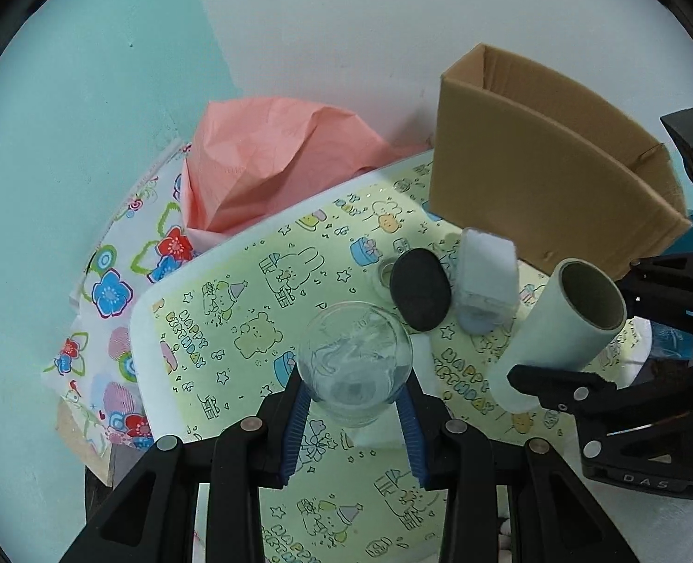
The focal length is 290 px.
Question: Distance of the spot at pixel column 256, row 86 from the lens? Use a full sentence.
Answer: Seen from the camera, the spot at pixel column 256, row 86 lies at a depth of 13.4 in.

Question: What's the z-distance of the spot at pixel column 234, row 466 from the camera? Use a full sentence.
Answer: Measured from the camera, the spot at pixel column 234, row 466 is 2.3 in away.

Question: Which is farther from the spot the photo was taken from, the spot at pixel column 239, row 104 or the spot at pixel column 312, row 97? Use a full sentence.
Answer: Comparing how far the spot at pixel column 239, row 104 and the spot at pixel column 312, row 97 are from the camera, the farther is the spot at pixel column 312, row 97.

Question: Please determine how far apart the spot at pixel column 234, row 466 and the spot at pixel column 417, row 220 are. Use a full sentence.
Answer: Taking depth into account, the spot at pixel column 234, row 466 and the spot at pixel column 417, row 220 are 10.6 in apart.

